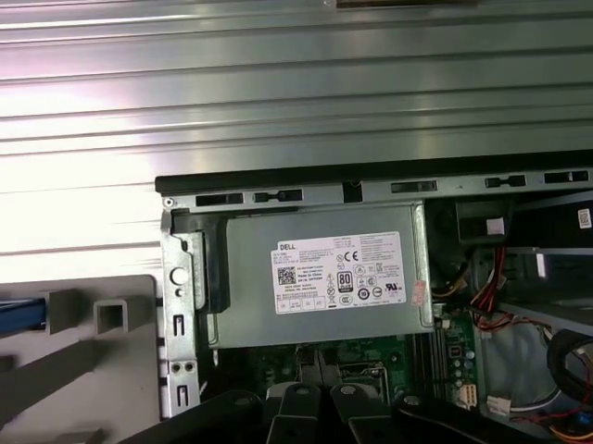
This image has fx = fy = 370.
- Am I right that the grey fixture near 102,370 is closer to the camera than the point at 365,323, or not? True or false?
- False.
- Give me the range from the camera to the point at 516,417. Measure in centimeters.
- It's roughly 35.9 centimeters from the lens.
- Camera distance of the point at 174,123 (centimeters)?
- Its depth is about 38.0 centimeters.
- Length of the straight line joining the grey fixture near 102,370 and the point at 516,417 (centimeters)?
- Estimated: 41.2 centimeters.
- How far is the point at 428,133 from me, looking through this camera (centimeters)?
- 38.4 centimeters from the camera.
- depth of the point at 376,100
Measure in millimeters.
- The camera is 385 millimeters from the point at 376,100.
